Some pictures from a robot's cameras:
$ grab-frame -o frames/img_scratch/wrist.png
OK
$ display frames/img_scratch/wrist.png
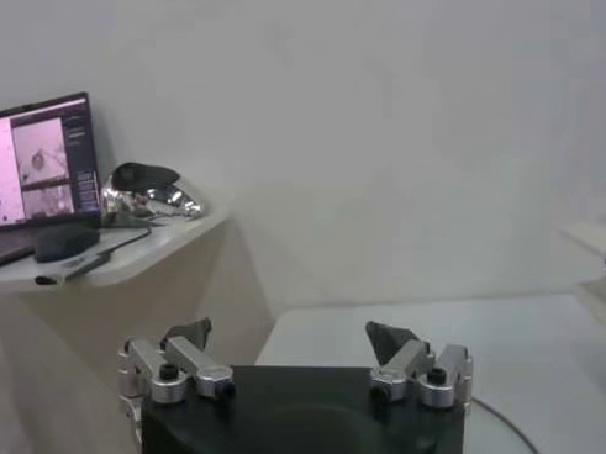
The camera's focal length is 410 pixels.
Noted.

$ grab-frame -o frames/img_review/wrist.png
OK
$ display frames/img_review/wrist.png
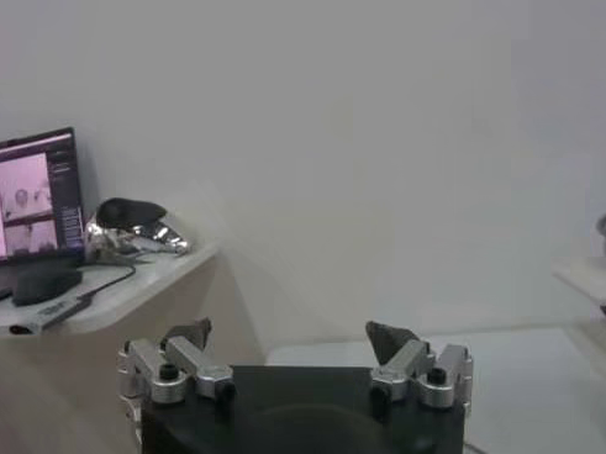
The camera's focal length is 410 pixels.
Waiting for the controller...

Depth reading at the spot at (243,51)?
About 67.1 cm.
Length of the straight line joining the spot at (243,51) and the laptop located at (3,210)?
54.8 cm or so.
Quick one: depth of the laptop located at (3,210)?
73.8 cm, roughly.
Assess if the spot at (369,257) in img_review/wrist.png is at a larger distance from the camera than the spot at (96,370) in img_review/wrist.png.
No.
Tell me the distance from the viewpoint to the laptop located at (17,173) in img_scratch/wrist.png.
75.9 cm, roughly.
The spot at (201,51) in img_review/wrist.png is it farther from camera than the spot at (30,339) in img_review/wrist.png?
No.
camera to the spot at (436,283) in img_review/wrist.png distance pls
69.2 cm.
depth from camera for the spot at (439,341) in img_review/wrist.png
It's 67.8 cm away.
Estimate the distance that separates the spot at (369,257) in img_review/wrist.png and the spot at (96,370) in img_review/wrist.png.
Straight line: 60.5 cm.
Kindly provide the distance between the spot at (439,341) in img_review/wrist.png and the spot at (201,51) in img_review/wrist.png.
It comes to 62.7 cm.
